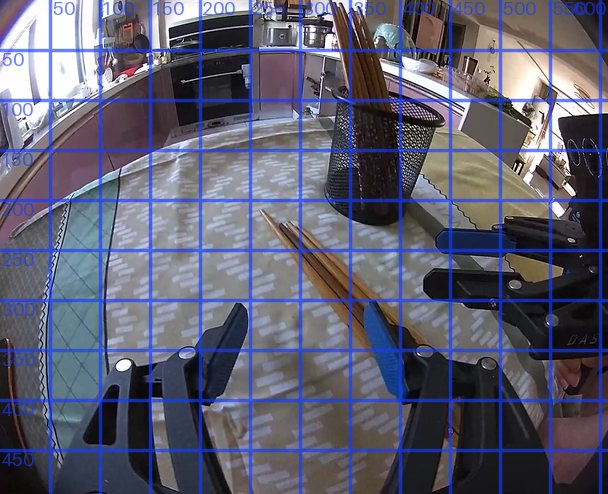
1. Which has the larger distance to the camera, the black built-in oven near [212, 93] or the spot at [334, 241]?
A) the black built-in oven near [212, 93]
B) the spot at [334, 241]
A
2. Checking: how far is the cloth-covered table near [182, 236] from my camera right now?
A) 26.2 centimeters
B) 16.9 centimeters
B
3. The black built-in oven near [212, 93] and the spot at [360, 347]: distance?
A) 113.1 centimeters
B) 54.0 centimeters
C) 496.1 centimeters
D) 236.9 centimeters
D
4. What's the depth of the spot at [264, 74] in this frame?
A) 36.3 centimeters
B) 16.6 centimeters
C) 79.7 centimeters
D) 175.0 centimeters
D
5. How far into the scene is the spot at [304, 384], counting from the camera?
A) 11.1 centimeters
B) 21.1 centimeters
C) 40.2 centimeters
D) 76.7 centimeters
A
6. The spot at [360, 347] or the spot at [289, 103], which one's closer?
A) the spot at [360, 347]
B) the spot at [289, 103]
A
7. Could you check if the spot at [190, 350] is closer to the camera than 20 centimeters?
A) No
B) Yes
B
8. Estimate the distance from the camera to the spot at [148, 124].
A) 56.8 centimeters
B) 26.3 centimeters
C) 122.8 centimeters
C
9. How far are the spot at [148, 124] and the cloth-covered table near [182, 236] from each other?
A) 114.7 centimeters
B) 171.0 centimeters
B
